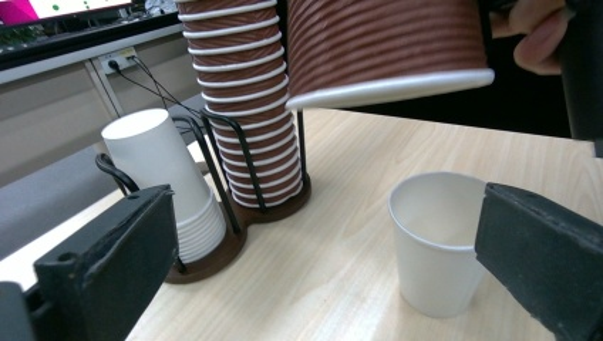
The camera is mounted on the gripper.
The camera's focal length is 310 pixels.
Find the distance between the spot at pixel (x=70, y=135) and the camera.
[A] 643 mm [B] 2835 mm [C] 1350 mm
[C] 1350 mm

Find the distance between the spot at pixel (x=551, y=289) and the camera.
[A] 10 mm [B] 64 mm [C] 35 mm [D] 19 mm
[B] 64 mm

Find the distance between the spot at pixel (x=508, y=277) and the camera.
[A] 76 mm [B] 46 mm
[A] 76 mm

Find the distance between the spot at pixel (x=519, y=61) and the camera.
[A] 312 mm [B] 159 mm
[B] 159 mm

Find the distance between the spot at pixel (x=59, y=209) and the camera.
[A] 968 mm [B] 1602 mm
[B] 1602 mm

